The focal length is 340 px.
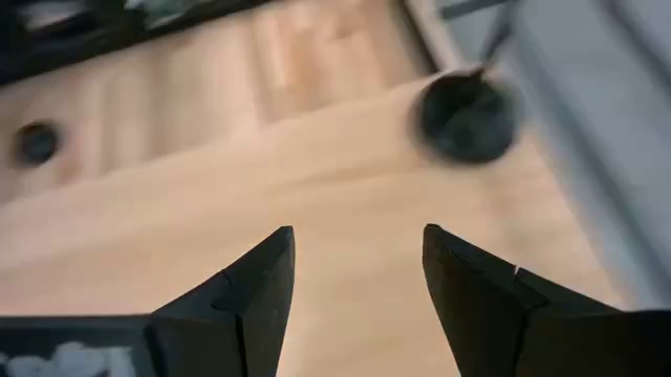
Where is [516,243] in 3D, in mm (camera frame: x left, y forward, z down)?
(-111, 206, 34)

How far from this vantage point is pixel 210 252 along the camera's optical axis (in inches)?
8.93

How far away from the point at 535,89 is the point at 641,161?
0.409 metres

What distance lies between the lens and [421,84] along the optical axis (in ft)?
0.846

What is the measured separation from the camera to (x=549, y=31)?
1.317m

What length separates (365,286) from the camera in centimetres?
20.8

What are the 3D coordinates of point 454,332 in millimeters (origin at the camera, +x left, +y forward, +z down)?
(-31, 86, 37)

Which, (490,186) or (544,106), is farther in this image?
(544,106)

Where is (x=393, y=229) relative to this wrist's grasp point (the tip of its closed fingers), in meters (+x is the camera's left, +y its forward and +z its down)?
(-0.028, 0.108, 0.009)

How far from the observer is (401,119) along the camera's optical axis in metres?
0.242

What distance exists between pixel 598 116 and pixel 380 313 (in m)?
1.367

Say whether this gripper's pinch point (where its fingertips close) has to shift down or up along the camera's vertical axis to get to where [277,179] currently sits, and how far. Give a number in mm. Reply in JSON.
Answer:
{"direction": "up", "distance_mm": 24}

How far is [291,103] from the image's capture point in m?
0.433

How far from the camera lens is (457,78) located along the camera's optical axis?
0.255 meters

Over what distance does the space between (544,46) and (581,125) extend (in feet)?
1.141

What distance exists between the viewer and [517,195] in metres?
0.215

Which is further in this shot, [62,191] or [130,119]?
[130,119]

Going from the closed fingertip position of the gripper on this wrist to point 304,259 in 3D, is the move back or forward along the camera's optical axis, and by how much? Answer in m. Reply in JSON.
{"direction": "forward", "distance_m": 0.108}

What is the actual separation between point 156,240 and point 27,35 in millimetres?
461

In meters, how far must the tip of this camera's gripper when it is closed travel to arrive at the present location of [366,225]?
0.111

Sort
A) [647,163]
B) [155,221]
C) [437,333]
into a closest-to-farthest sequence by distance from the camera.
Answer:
[437,333] < [155,221] < [647,163]

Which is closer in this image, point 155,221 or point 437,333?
point 437,333

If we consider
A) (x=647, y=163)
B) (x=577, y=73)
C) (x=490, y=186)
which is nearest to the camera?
(x=490, y=186)

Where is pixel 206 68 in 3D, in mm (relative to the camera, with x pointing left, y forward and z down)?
(177, 474, -165)

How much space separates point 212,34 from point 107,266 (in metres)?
0.383

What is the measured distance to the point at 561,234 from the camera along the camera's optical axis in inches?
8.04

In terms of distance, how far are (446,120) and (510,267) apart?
6.66 inches
